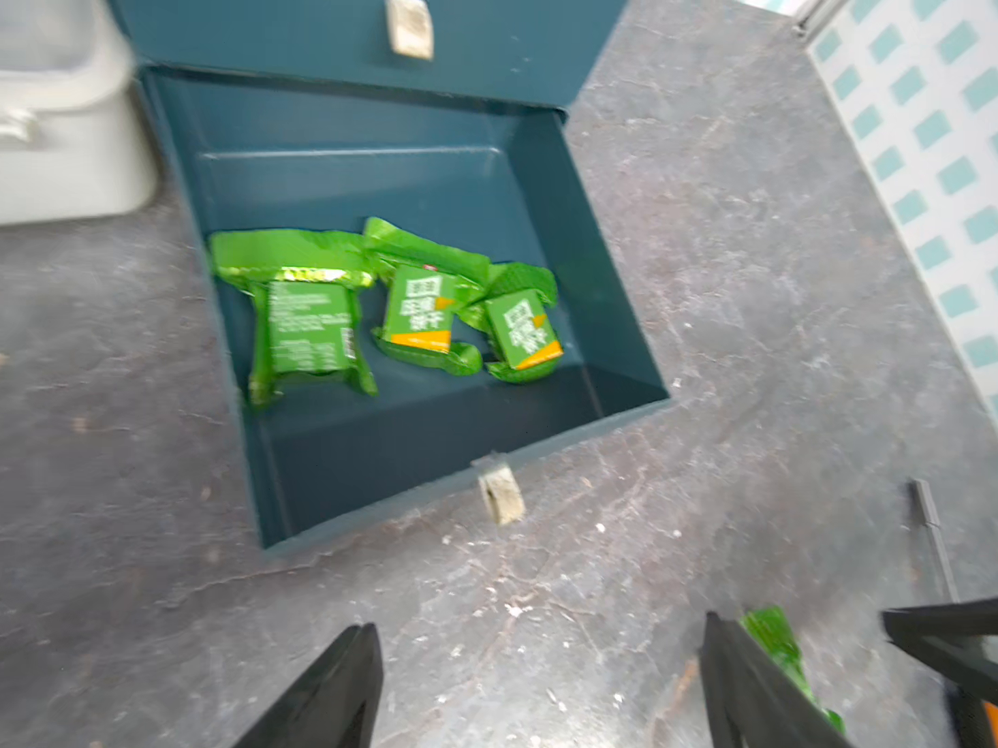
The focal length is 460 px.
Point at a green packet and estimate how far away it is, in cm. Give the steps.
Location: (306, 316)
Edges: (302, 282), (312, 381)
Apparent size = sqrt((312 - 302)**2 + (381 - 282)**2) = 100 px
Actual size ~ 4.6 cm
Distance = focal length * actual size / apparent size = 460 * 4.6 / 100 = 21.2 cm
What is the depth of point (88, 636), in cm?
17.0
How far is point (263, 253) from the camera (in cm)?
21.8
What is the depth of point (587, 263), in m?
0.266
